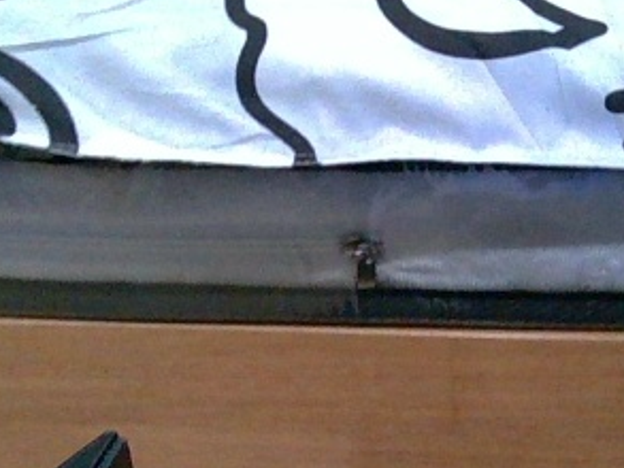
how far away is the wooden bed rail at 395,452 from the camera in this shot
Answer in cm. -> 31.8 centimeters
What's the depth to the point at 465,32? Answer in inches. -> 10.4 inches
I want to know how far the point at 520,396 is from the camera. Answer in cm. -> 30.0 centimeters
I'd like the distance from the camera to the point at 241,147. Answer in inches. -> 10.5 inches
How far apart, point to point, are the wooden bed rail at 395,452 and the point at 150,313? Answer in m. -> 0.104 meters
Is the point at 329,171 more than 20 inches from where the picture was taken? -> no
